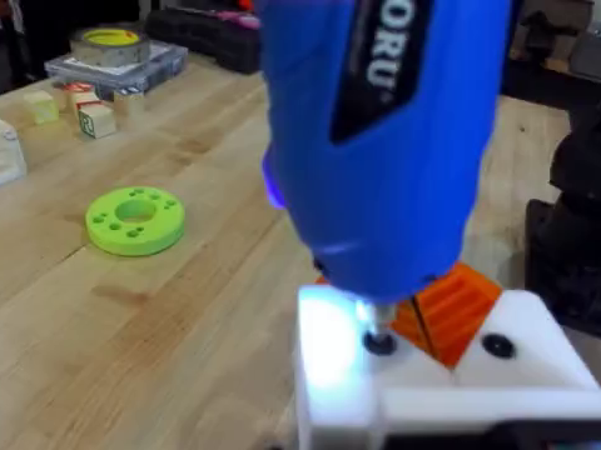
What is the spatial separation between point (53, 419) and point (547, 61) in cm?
175.6

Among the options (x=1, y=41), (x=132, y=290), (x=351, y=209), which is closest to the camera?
(x=351, y=209)

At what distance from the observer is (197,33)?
80.0 cm

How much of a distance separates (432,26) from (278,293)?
336 millimetres

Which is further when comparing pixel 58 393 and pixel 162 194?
pixel 162 194

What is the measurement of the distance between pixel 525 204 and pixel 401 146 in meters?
0.558

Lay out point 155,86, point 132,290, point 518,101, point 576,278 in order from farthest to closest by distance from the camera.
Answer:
point 518,101 → point 155,86 → point 576,278 → point 132,290

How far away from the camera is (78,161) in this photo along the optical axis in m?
0.508

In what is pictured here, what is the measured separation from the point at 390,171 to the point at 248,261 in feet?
1.147

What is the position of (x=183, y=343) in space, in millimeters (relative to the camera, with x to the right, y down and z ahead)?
(-87, 88, 335)

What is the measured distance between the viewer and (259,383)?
31.8 centimetres

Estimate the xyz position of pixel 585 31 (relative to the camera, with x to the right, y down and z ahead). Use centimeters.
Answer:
(90.2, -61.3, 149.3)

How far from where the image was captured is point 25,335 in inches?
12.62

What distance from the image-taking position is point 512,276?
1.484 feet

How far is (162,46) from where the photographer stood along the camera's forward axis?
749 millimetres

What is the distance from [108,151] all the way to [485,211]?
44.9 cm

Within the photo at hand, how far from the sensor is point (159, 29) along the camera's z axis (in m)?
0.816

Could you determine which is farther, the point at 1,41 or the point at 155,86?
the point at 1,41

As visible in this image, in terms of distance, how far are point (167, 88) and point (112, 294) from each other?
0.443 m

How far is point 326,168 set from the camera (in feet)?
0.252

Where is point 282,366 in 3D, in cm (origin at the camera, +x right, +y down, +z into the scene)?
(-1.3, 10.4, 33.1)

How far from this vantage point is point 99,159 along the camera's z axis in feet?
1.701

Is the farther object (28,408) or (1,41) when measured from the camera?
(1,41)
